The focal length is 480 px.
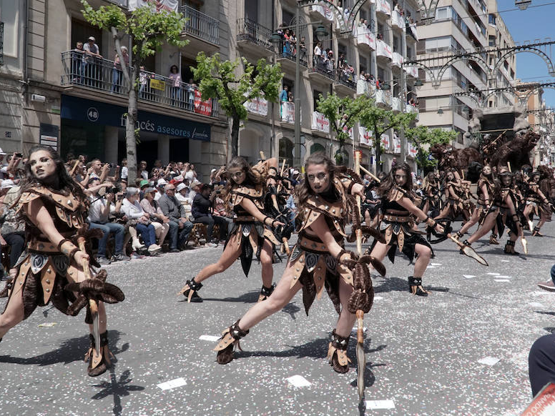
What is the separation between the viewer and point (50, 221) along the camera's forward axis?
3635 millimetres

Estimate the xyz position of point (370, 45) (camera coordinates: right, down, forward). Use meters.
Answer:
(6.95, -12.10, 35.62)

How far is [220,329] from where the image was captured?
4.91 meters

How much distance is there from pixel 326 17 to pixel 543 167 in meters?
16.6

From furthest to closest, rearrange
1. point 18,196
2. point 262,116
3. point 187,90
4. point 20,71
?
point 262,116 > point 187,90 > point 20,71 > point 18,196

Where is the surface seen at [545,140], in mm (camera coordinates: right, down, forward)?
(43204, -10899, 76799)

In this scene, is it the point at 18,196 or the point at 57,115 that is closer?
the point at 18,196

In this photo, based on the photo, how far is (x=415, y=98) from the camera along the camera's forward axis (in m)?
43.4

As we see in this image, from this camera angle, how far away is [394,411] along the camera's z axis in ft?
10.1

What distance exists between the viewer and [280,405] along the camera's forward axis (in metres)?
3.18

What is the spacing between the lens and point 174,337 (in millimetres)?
4691

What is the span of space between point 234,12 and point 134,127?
12194 mm

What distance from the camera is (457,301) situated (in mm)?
6130

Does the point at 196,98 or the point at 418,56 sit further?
the point at 418,56

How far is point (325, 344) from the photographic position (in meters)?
4.44

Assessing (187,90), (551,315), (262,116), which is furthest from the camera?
(262,116)

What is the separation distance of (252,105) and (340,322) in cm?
2141

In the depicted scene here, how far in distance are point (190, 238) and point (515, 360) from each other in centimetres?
924

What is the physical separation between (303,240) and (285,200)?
4.52 m

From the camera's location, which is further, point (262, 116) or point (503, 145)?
point (262, 116)

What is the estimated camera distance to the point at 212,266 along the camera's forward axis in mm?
6076

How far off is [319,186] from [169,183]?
8.85 metres

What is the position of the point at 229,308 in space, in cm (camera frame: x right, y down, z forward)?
(-57, 122, 582)
